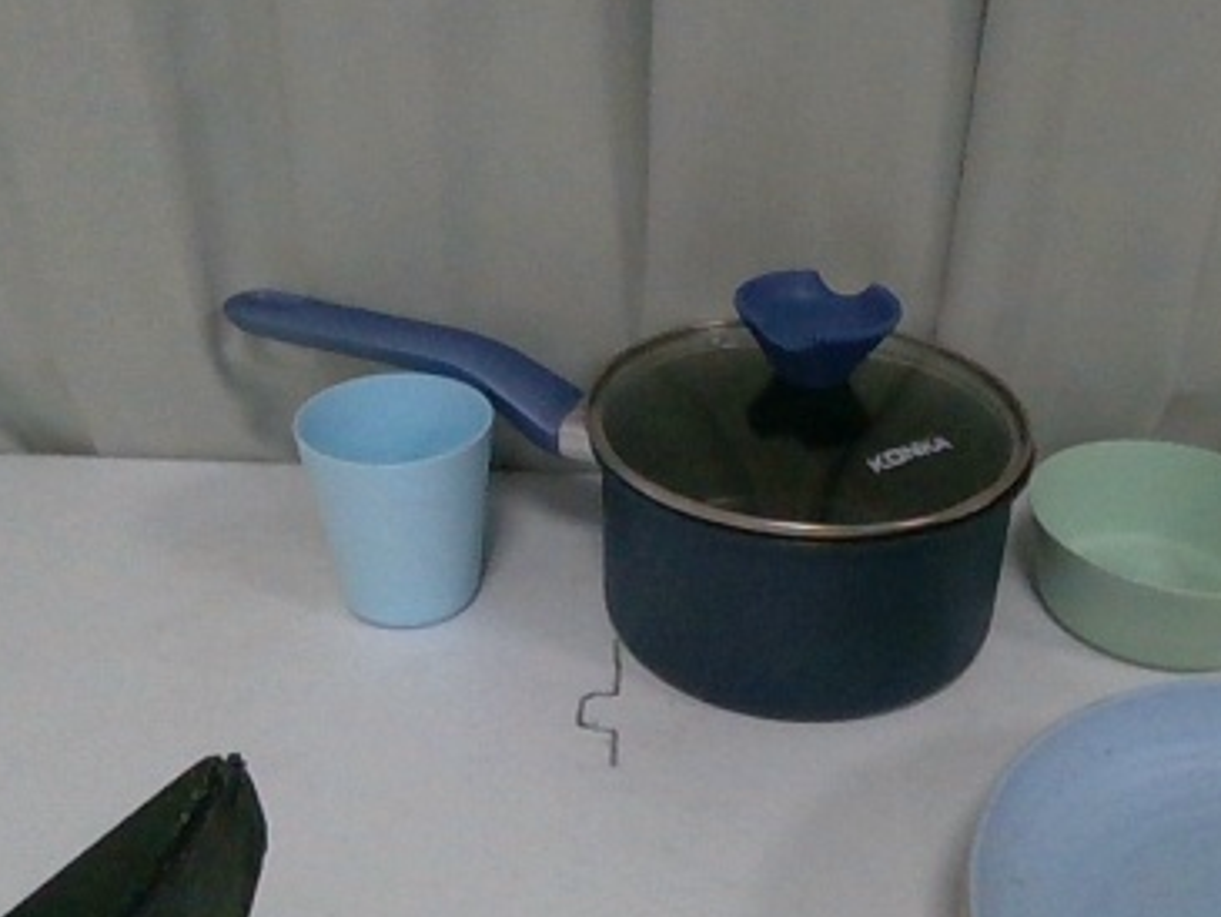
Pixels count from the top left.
How far off is the light blue cup at pixel 399,533 from whoever took this picture? Reply in plain English.
Roughly 508 mm.

Quick question, how long is the light blue cup at pixel 399,533? Reply in plain English.
Estimated 101 mm.

Do you know how wide the light blue cup at pixel 399,533 is? Reply in plain English.
65 mm wide.

